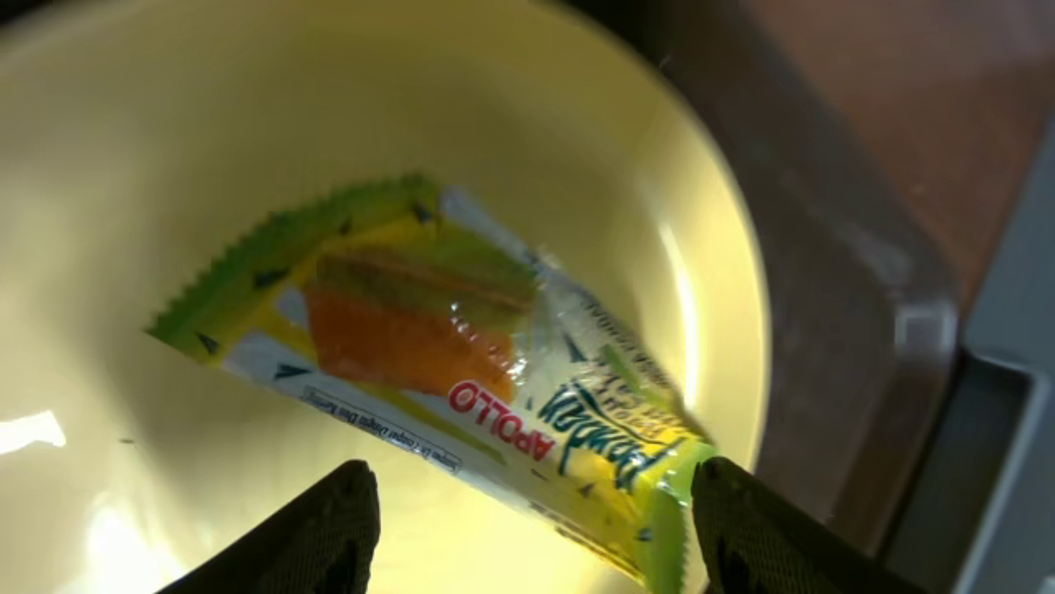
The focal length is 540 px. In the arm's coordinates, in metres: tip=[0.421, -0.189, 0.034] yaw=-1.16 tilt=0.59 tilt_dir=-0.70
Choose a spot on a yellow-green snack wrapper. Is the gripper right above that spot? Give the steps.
Yellow-green snack wrapper: at (480, 380)
Where the gripper would land: (467, 431)
Gap right in the picture: about 0.003 m
Gap up in the picture: about 0.010 m
Picture right, in the arm's axes = (cos(yaw), sin(yaw)) = (cos(-1.16), sin(-1.16)) = (0.399, -0.917)
Picture up, in the arm's axes = (-sin(yaw), cos(yaw)) = (0.917, 0.399)
Move = gap right * picture right + gap up * picture up = 0.003 * (0.399, -0.917) + 0.010 * (0.917, 0.399) = (0.010, 0.001) m
New position = tip + move = (0.421, -0.189) + (0.010, 0.001) = (0.431, -0.188) m
Length of the move = sqrt(0.010^2 + 0.001^2) = 0.010 m
Lined up (within 0.02 m)? 0.010 < 0.02, so yes
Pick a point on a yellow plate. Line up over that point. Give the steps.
Yellow plate: at (167, 165)
Where the gripper would land: (467, 431)
Gap right in the picture: about -0.050 m
Gap up in the picture: about 0.056 m
Picture right, in the arm's axes = (cos(yaw), sin(yaw)) = (cos(-1.16), sin(-1.16)) = (0.399, -0.917)
Picture up, in the arm's axes = (-sin(yaw), cos(yaw)) = (0.917, 0.399)
Move = gap right * picture right + gap up * picture up = -0.050 * (0.399, -0.917) + 0.056 * (0.917, 0.399) = (0.031, 0.068) m
New position = tip + move = (0.421, -0.189) + (0.031, 0.068) = (0.452, -0.121) m
Length of the move = sqrt(0.031^2 + 0.068^2) = 0.075 m
Lined up before the move (within 0.02 m)? 0.075 >= 0.02, so no
